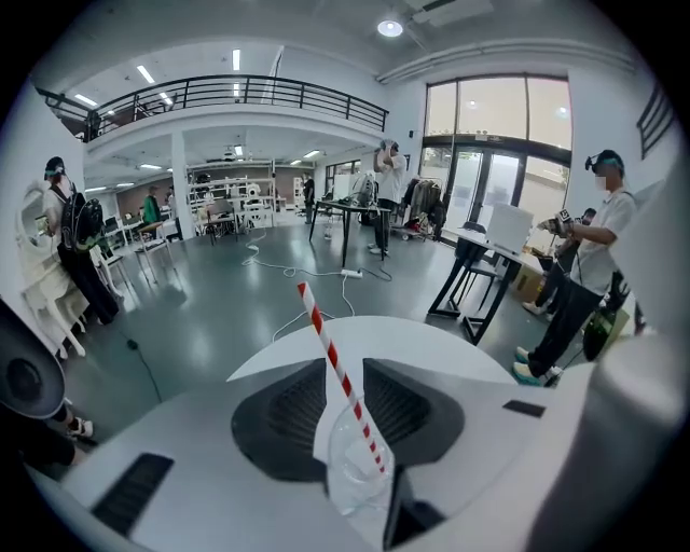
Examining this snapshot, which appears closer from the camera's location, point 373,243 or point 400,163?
point 400,163

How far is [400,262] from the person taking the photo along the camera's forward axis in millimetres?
2426

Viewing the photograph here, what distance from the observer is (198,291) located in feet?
4.664

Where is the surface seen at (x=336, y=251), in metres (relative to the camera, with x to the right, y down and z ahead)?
(-0.102, -0.439, 2.607)

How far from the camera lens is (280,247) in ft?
8.679

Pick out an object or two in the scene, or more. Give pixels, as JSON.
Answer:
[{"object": "clear plastic cup", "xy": [356, 464]}, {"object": "red-and-white striped straw", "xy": [332, 355]}]

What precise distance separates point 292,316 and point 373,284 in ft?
3.118

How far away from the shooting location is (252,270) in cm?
188.9

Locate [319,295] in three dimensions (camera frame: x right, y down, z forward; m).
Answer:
(-0.224, 0.163, 1.535)

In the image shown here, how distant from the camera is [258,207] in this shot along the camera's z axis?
179.90 inches

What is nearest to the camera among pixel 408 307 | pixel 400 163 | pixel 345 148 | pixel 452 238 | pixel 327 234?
pixel 408 307

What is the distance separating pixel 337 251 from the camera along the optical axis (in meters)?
2.611

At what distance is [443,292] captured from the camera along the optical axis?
128.0 cm

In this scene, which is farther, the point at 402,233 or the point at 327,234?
the point at 402,233

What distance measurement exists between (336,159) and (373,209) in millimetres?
5176

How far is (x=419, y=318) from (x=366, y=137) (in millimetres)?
4858

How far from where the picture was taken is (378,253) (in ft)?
8.786

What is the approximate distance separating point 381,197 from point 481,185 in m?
2.716
